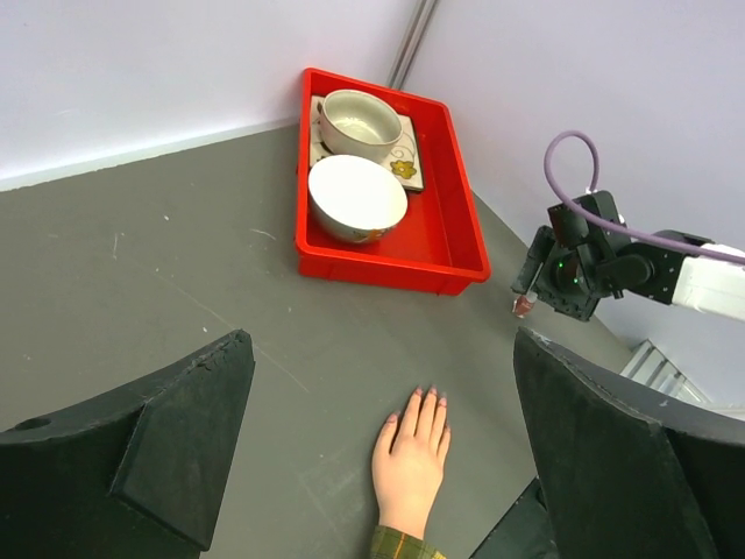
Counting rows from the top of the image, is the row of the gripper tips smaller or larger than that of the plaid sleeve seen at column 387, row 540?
Smaller.
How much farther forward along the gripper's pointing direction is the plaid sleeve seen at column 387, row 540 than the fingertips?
About 1.0 centimeters.
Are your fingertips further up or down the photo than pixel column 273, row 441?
Up.
